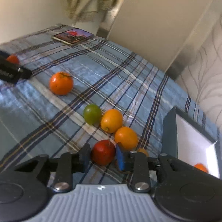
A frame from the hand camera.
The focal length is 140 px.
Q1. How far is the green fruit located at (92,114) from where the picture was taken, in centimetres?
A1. I'd say 19.5 cm.

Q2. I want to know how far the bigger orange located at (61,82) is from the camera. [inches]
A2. About 7.9 in.

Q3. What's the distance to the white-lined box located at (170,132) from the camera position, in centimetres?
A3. About 21.8 cm from the camera.

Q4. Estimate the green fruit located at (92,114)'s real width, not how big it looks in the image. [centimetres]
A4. 2.9 cm wide.

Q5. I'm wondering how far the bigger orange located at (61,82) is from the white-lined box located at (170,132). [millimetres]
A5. The distance is about 199 mm.

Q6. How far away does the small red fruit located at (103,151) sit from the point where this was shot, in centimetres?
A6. It's roughly 15.4 cm from the lens.

